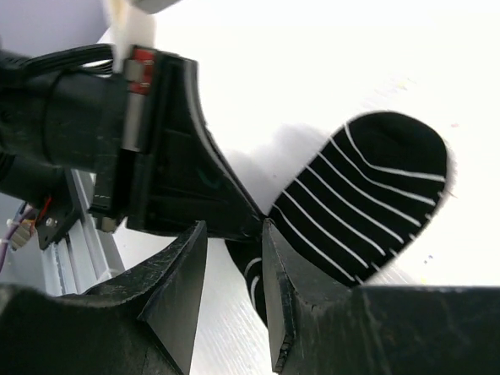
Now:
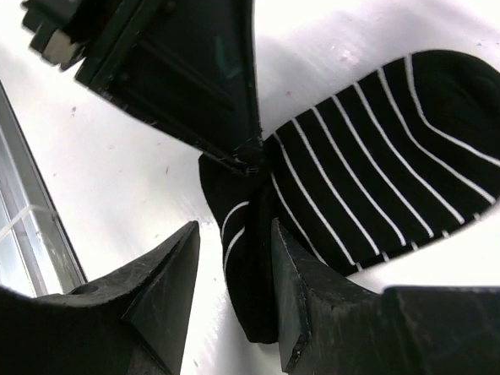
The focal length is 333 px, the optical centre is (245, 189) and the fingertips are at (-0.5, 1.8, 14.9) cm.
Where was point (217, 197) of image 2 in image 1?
[242, 261]
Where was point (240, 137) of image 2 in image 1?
[240, 220]
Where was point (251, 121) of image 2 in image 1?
[244, 207]
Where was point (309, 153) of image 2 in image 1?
[300, 210]
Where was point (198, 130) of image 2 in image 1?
[211, 226]
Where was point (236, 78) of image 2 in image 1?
[220, 186]
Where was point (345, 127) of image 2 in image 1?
[321, 184]
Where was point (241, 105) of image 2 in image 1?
[232, 201]
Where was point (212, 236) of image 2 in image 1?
[243, 289]
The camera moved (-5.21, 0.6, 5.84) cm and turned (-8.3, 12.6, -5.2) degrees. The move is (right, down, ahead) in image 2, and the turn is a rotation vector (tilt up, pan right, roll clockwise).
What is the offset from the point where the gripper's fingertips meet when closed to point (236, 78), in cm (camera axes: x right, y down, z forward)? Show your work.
In image 1: (220, 186)
Lens distortion: small
Corrected for the turn = (220, 186) rotated by (8.3, -12.6, 5.2) degrees = (146, 130)
Parallax in x = 146 - 236 = -90 px
Pixels from centre = 146 - 245 = -99 px
Depth = (focal length * move right - pixels from centre * move ahead) / parallax = (333 * (-5.21) - (-99) * 5.84) / (-90) = (-1734.93 - (-578.16)) / (-90) = -1156.77 / (-90) = 12.9 cm
Right of the camera = (x - centre x) * depth / focal length = (236 - 245) * 12.9 / 333 = -0.3 cm
Down from the camera = (y - centre y) * depth / focal length = (78 - 189) * 12.9 / 333 = -4.3 cm
From the fingertips = (right, down, depth) - fingertips = (-0.3, -4.3, 12.9) - (-0.5, 1.8, 14.9) = (0.2, -6.1, -2.0) cm
Between the fingers? no
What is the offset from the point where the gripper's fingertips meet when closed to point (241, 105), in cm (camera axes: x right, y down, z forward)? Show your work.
In image 1: (232, 201)
Lens distortion: small
Corrected for the turn = (232, 201) rotated by (8.3, -12.6, 5.2) degrees = (158, 147)
Parallax in x = 158 - 241 = -83 px
Pixels from centre = 158 - 245 = -87 px
Depth = (focal length * move right - pixels from centre * move ahead) / parallax = (333 * (-5.21) - (-87) * 5.84) / (-83) = (-1734.93 - (-508.08)) / (-83) = -1226.85 / (-83) = 14.8 cm
Right of the camera = (x - centre x) * depth / focal length = (241 - 245) * 14.8 / 333 = -0.2 cm
Down from the camera = (y - centre y) * depth / focal length = (105 - 189) * 14.8 / 333 = -3.7 cm
From the fingertips = (right, down, depth) - fingertips = (-0.2, -3.7, 14.8) - (-0.5, 1.8, 14.9) = (0.3, -5.5, -0.1) cm
Between the fingers? no
